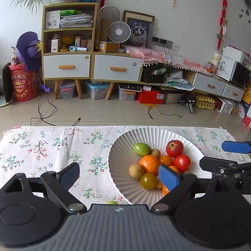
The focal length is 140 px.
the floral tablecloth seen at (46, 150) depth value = 11.0 inches.
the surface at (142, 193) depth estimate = 8.4 inches.
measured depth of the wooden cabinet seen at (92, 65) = 38.3 inches.
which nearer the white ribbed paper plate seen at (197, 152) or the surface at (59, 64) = The white ribbed paper plate seen at (197, 152).
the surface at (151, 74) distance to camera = 43.1 inches.
